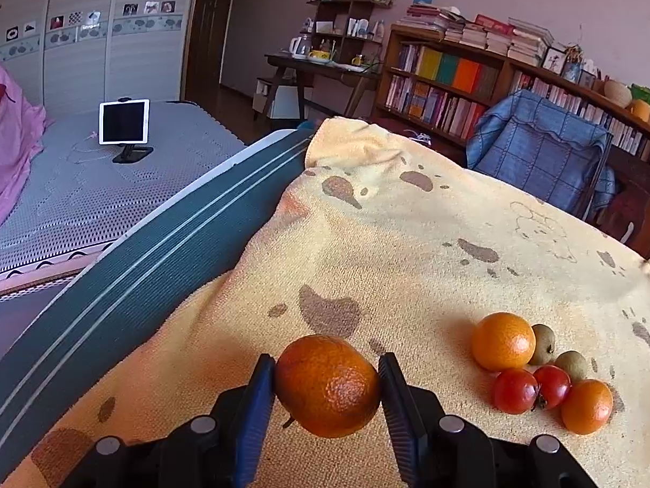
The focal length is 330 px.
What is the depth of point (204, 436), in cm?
7.3
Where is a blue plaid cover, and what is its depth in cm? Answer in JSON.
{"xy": [530, 143], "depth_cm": 106.2}
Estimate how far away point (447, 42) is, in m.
1.329
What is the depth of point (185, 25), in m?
2.353
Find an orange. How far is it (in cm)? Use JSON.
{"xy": [328, 387], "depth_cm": 10.1}
